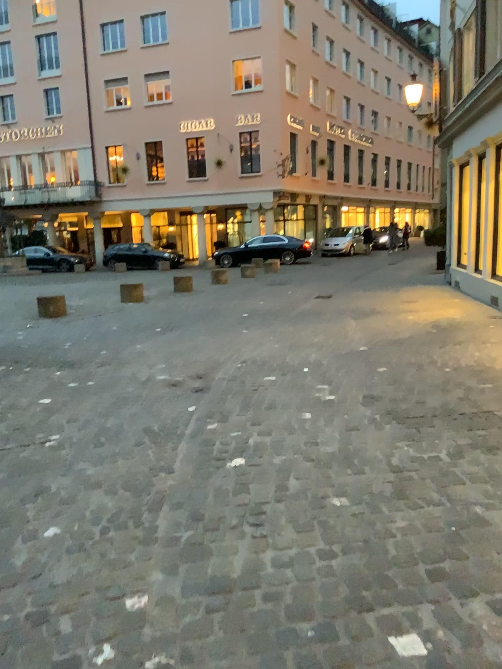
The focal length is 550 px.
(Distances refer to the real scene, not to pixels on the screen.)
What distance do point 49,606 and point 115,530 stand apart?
54cm

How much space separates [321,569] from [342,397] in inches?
92.1

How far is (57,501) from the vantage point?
9.43 ft

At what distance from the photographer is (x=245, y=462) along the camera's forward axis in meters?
3.25

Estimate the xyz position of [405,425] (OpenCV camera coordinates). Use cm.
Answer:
(104, 66, 371)

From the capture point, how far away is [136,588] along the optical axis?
2121mm

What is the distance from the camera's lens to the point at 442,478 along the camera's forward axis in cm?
291

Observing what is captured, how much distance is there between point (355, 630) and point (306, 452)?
5.07 feet

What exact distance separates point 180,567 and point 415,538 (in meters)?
0.99

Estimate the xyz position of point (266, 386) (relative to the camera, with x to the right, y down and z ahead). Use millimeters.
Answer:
(147, 521, 4836)

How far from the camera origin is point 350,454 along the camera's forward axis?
3273 mm

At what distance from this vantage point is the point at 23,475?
323 centimetres

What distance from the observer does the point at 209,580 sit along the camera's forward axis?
2.14 metres

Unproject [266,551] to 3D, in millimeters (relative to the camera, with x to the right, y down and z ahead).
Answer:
(70, 936, 2312)

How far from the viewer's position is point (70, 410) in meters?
4.42

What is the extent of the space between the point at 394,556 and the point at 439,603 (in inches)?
12.2

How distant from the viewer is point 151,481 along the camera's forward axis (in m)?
3.07
